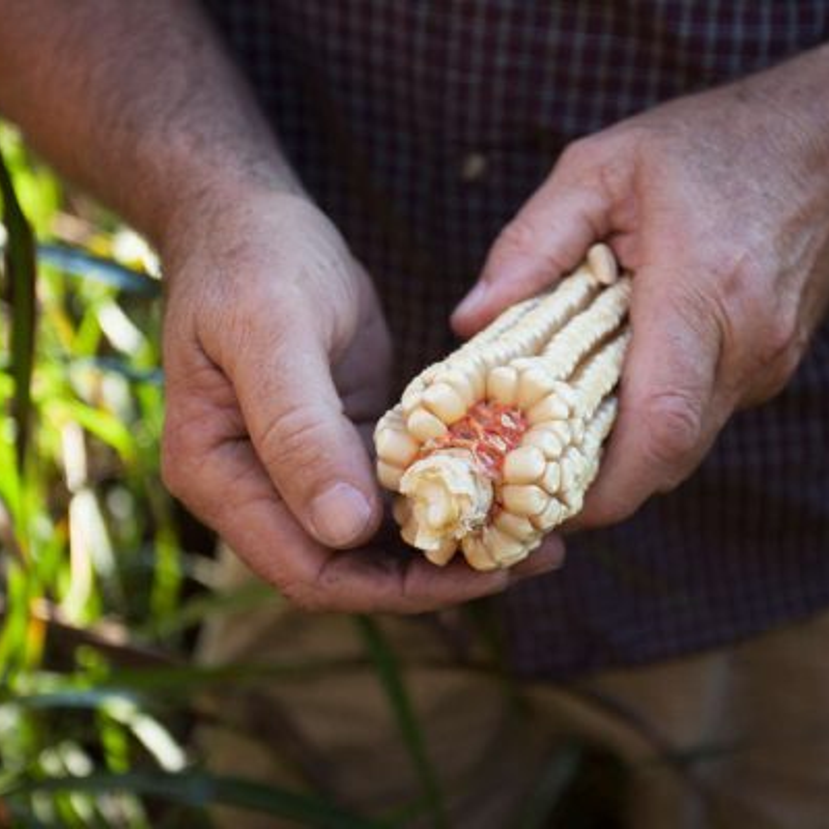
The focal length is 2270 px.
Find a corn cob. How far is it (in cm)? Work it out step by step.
Pixel: (510, 423)
Edge pixels: (419, 548), (618, 270)
Span in pixels = √((618 - 419)² + (548 - 270)²) = 342 px
Real span ≈ 9.0 cm
Depth = focal length · real span / span in pixels = 2270 · 9.0 / 342 = 59.7 cm
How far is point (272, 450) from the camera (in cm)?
60.5
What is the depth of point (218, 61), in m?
0.766
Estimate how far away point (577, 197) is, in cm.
67.3
